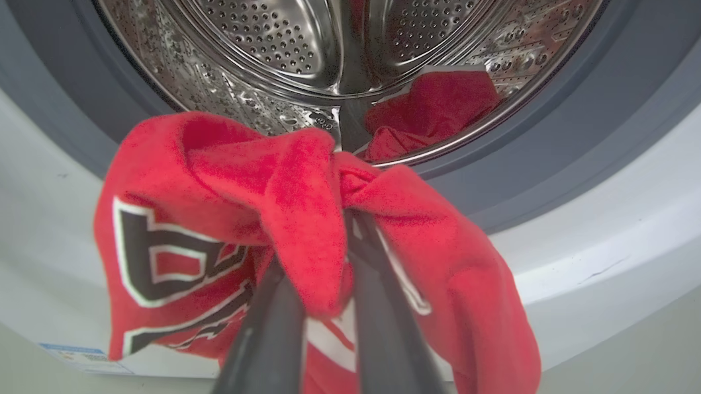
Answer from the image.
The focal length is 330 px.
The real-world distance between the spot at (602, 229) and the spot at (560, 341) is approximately 18.2cm.
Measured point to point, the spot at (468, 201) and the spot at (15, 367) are 62.5cm apart.
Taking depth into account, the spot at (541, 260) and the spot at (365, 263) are 23.5cm apart.
